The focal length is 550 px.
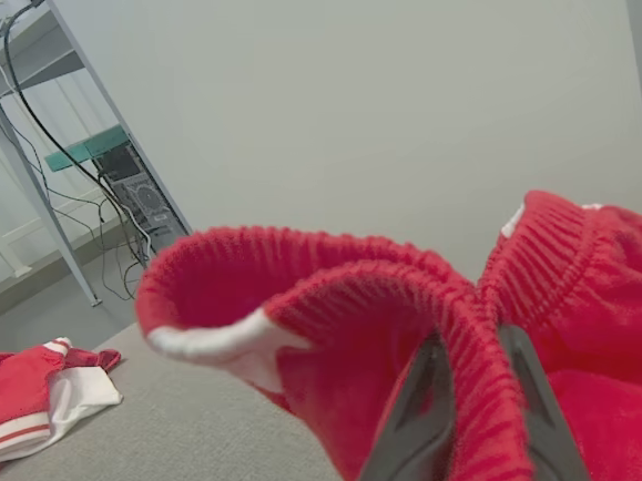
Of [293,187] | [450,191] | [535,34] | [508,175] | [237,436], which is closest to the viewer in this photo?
[237,436]

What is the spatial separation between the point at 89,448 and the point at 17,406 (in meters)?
0.079

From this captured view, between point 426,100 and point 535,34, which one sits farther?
point 426,100

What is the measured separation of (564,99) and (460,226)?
0.795 feet

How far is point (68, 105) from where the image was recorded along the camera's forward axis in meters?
2.390

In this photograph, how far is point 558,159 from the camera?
23.27 inches

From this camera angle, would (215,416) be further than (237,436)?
Yes

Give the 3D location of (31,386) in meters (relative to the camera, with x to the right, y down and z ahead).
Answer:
(-0.211, 0.111, 0.461)

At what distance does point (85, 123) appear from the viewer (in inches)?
97.29

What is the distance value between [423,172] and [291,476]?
1.768 feet

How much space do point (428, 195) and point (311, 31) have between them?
25.6 centimetres

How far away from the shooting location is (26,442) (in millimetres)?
430

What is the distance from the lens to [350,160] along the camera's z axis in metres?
0.831

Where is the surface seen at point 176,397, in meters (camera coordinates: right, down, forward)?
(-0.099, 0.111, 0.412)

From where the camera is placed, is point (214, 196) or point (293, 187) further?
point (214, 196)

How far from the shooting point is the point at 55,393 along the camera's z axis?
462 millimetres

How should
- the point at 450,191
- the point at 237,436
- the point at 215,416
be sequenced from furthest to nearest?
the point at 450,191 > the point at 215,416 > the point at 237,436

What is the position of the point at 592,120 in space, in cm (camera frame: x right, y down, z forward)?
(28.1, -13.1, 54.2)

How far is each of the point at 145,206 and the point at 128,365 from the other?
1445 mm

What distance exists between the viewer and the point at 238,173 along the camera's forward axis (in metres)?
1.048

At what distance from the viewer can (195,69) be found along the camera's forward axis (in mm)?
967

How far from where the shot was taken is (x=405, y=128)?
72.6 centimetres

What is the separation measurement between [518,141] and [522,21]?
13.0 centimetres
